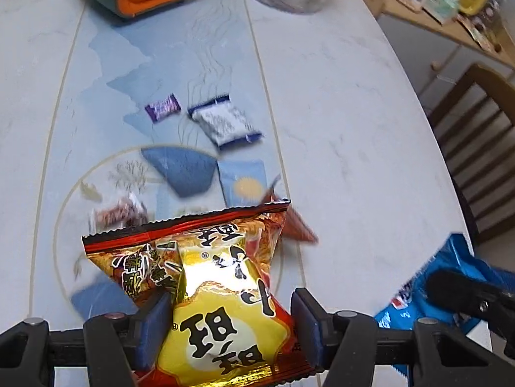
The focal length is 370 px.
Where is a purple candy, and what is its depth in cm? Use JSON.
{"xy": [163, 106], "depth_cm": 46.0}
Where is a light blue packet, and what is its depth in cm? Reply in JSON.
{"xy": [245, 183], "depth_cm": 44.5}
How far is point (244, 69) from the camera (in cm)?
53.9
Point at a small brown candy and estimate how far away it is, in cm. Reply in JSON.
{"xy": [118, 216], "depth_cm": 38.4}
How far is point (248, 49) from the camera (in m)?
0.56
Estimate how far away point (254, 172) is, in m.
0.46
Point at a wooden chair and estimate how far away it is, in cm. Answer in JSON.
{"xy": [497, 151], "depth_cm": 88.1}
